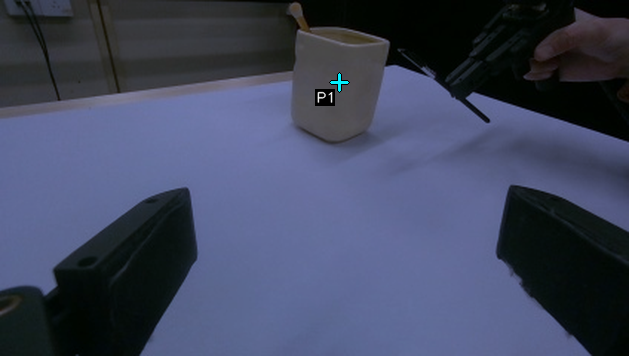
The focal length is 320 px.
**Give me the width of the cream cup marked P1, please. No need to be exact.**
Approx. 10 cm.

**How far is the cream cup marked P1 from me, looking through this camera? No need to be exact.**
Approx. 33 cm.

